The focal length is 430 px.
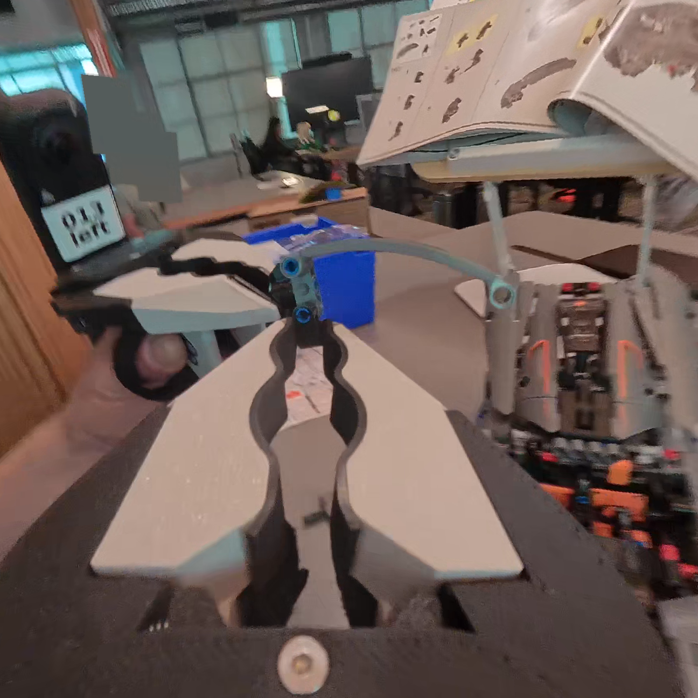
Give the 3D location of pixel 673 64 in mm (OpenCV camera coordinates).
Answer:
(234, -209, 357)

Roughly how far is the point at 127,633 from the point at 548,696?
5.0 cm

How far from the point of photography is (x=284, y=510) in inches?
11.63

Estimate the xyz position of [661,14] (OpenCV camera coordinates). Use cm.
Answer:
(23.3, -25.4, 37.0)

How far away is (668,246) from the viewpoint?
2.117ft

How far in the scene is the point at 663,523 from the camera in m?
0.24

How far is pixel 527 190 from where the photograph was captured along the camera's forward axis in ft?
7.99

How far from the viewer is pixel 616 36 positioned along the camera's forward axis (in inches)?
14.60

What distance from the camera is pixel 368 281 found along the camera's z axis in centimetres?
52.5

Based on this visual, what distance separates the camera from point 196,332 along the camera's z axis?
17.9 cm

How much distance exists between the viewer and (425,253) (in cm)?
15.4

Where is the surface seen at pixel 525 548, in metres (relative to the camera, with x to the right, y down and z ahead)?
(0.026, 0.031, 0.068)

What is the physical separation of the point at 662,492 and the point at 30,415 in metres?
0.74

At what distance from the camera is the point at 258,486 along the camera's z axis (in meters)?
0.07
